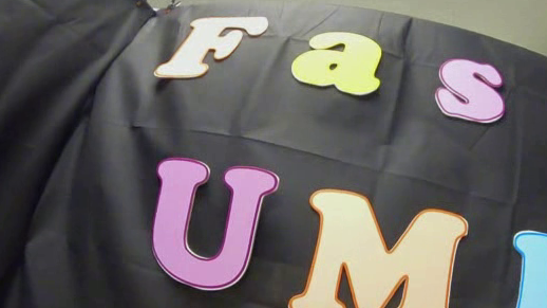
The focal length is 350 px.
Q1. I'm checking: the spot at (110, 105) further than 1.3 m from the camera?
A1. No

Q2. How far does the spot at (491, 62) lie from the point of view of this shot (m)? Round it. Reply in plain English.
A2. The depth is 0.91 m.

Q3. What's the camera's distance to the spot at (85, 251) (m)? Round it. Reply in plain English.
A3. Roughly 0.82 m from the viewpoint.

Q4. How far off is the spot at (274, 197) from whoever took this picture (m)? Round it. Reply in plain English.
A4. I'd estimate 0.78 m.

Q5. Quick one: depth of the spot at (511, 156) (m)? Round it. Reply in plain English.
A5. Around 0.75 m.

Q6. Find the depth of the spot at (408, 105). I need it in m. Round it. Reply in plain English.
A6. 0.88 m from the camera.

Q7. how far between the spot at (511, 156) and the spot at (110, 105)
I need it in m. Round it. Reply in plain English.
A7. Around 1.17 m, point to point.

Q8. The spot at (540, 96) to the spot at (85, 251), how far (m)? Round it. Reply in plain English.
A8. The distance is about 1.45 m.

